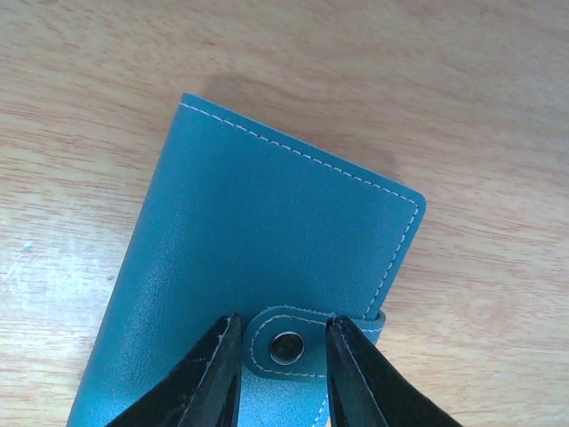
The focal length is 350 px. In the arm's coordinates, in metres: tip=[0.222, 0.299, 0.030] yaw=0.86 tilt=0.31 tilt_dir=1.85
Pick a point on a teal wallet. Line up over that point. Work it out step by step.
Teal wallet: pixel (261, 227)
Spot straight below the gripper: (284, 335)
Error right in the image ~ -0.006 m
Error up in the image ~ 0.029 m
Image right, in the arm's axes = (cos(yaw), sin(yaw)) = (cos(0.86), sin(0.86)) = (0.652, 0.758)
Image up, in the arm's axes = (-sin(yaw), cos(yaw)) = (-0.758, 0.652)
Move = error right * image right + error up * image up = -0.006 * (0.652, 0.758) + 0.029 * (-0.758, 0.652) = (-0.026, 0.014) m
Target = tip + move = (0.222, 0.299) + (-0.026, 0.014) = (0.196, 0.313) m
Distance to move = sqrt((-0.026)**2 + 0.014**2) = 0.030 m
Already lined up (within 0.02 m)? 0.030 >= 0.02, so no
